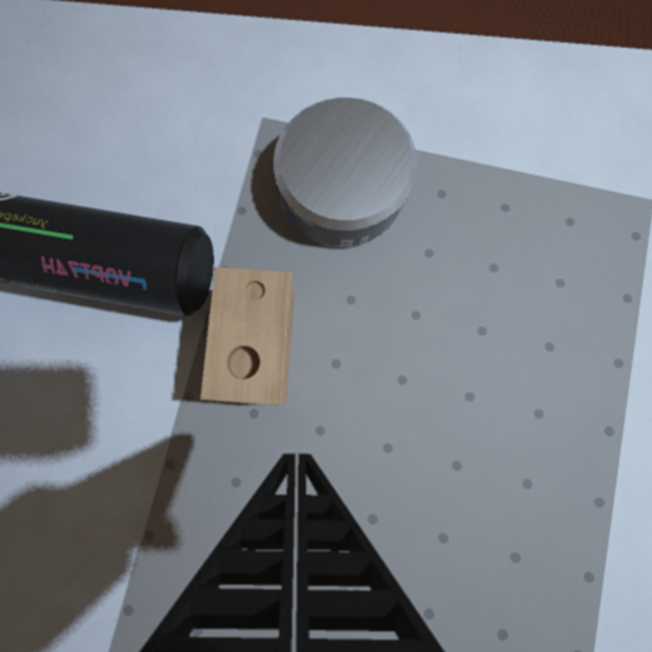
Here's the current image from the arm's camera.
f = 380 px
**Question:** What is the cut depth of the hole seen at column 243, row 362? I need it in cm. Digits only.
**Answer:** 1.0

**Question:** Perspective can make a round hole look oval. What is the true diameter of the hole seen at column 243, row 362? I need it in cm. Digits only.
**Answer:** 1.7

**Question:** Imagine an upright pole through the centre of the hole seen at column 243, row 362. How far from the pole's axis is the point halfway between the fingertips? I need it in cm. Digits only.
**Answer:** 4.6

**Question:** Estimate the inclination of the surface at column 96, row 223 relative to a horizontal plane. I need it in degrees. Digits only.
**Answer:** 24

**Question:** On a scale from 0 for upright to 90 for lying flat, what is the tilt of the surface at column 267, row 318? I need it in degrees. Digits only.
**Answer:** 90

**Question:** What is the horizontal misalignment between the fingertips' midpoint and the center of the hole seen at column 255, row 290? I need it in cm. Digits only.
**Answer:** 7.7

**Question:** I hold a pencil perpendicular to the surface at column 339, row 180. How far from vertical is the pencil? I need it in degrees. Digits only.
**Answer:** 0

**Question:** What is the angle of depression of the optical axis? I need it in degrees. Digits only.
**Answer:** 80

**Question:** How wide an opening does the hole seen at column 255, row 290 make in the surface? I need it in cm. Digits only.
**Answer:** 1.1

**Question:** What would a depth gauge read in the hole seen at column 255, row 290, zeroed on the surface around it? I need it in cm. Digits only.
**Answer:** 0.3

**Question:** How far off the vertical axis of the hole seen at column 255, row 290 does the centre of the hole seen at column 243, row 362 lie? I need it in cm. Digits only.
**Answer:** 3.7

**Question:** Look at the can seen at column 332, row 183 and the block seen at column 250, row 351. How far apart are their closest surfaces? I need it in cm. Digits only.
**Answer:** 3.6

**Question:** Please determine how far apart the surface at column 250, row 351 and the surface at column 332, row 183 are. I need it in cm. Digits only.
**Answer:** 10.7

